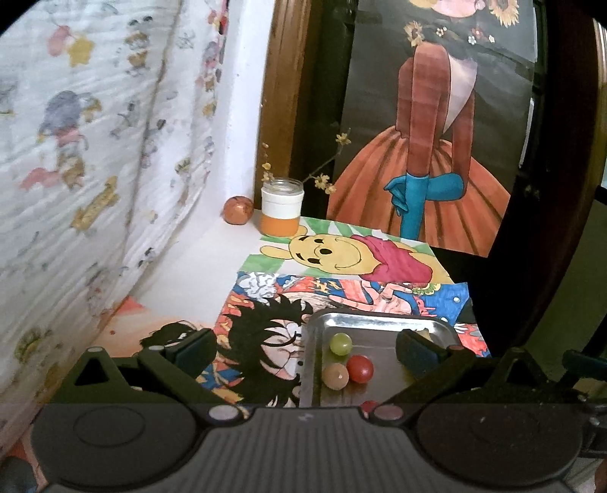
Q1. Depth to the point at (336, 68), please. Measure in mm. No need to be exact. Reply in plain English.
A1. Maybe 657mm.

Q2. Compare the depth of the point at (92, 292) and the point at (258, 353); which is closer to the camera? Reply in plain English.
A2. The point at (92, 292), I think.

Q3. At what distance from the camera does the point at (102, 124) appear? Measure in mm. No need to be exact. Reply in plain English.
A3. The depth is 184mm.

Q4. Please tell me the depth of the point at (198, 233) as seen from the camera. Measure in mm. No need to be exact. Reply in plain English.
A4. Close to 522mm.

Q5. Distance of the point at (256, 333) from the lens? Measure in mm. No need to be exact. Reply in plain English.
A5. 332mm, roughly.

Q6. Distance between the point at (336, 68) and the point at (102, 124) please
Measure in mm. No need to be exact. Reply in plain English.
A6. About 694mm apart.

